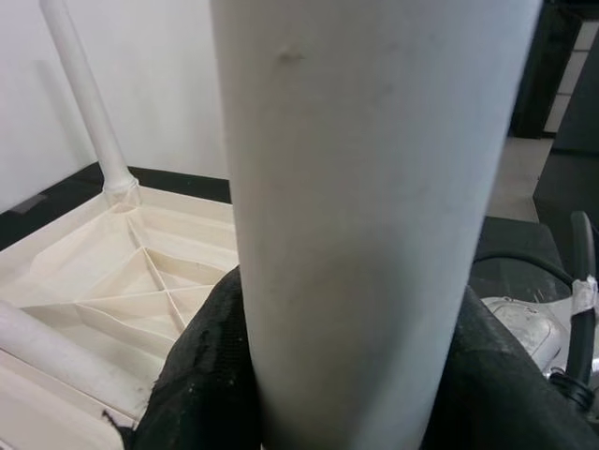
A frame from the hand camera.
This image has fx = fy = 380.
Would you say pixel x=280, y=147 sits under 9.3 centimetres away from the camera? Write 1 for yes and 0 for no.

1

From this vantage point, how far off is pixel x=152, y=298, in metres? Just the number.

0.408

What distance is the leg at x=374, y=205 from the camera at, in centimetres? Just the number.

5.3

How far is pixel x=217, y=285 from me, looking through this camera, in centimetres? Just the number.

8.0

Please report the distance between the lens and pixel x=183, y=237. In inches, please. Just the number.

19.4

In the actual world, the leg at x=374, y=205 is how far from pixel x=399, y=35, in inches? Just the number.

0.8

